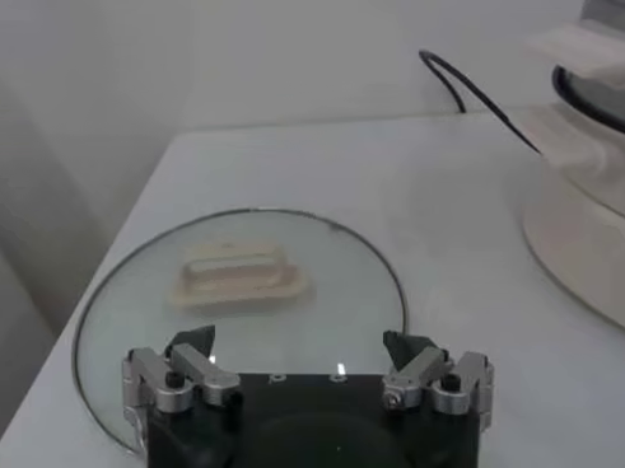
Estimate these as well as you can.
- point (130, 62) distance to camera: 596 millimetres
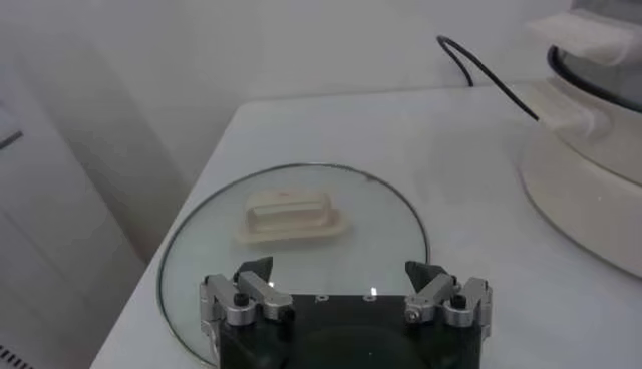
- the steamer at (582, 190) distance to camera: 300 millimetres
